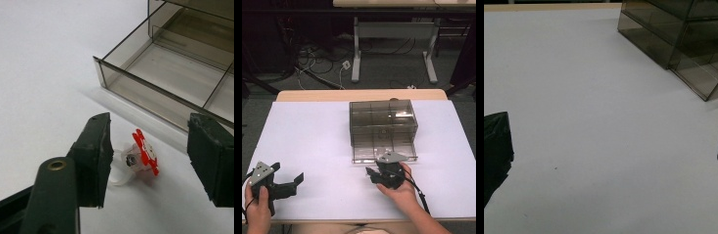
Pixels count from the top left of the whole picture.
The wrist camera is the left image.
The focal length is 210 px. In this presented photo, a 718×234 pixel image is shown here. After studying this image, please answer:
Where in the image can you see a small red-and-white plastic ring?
(138,157)

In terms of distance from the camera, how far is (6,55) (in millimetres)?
209

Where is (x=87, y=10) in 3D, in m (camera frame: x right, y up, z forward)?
(-0.033, 0.122, 0.244)

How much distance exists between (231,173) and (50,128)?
0.401 feet

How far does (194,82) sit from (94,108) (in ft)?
0.264

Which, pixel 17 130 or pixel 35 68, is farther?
pixel 35 68

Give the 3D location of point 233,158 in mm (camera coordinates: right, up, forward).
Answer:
(37, -13, 65)

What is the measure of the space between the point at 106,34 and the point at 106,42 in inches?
0.50

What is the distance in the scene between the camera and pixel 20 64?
0.199m

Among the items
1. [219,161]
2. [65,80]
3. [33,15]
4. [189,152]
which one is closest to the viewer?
[219,161]

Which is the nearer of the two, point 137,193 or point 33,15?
point 137,193

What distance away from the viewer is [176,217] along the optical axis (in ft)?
0.366

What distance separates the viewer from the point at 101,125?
8.4 cm

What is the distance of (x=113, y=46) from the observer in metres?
0.201

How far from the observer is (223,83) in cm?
15.7

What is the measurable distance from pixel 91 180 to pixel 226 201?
0.046 metres

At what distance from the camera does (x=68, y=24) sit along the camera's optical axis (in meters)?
0.231

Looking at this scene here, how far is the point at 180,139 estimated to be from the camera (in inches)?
5.38
